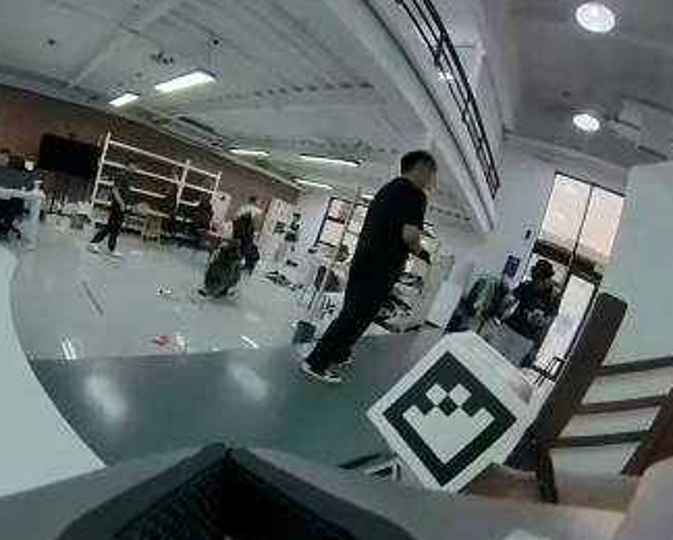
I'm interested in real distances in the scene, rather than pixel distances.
The distance separating pixel (44, 424) and pixel (331, 194) is roughly 5.8 m.
The distance separating pixel (356, 148) and pixel (381, 119) is roughly 1.2 m.
The distance separating pixel (468, 254) and pixel (59, 38) is roughly 8.1 m.
